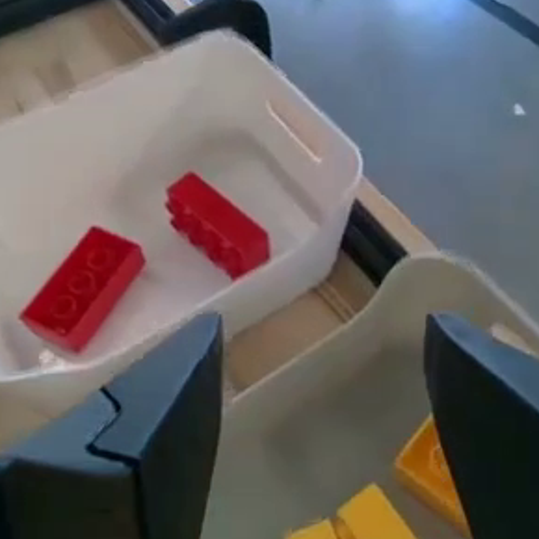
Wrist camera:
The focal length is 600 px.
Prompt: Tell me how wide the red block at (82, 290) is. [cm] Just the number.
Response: 3.7

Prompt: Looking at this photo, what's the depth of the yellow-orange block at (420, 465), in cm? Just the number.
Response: 26.2

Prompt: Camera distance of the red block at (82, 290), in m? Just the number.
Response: 0.313

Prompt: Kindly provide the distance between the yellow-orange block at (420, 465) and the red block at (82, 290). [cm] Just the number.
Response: 18.6

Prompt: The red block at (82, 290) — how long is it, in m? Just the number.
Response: 0.066

